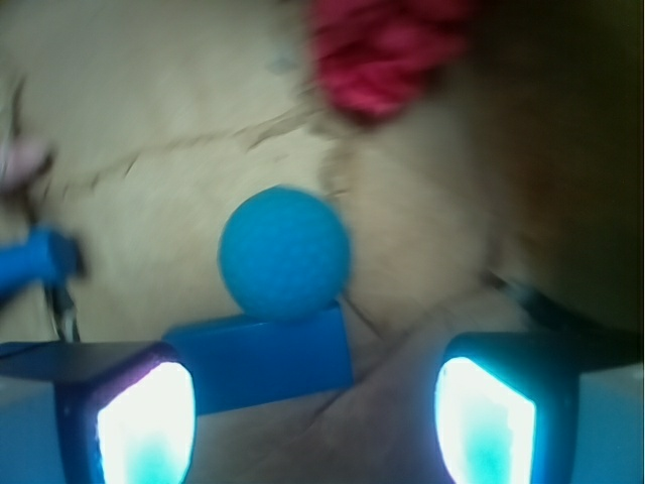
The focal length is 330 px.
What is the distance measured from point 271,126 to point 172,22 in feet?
0.185

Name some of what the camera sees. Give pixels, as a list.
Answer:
- teal ball (284, 253)

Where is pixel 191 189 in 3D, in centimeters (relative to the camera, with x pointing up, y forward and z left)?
(2.3, 12.9, 4.5)

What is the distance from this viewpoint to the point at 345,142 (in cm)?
13.3

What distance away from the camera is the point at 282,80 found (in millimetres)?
132

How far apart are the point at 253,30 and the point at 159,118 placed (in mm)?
51

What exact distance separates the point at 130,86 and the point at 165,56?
18 millimetres

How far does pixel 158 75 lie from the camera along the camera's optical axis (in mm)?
125

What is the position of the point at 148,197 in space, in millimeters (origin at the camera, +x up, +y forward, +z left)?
(19, 127, 61)

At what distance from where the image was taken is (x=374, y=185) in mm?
134

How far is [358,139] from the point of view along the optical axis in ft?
0.437

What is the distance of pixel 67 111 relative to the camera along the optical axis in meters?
0.120

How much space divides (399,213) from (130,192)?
0.348 ft

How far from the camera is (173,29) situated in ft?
0.409

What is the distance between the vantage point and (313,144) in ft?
0.437
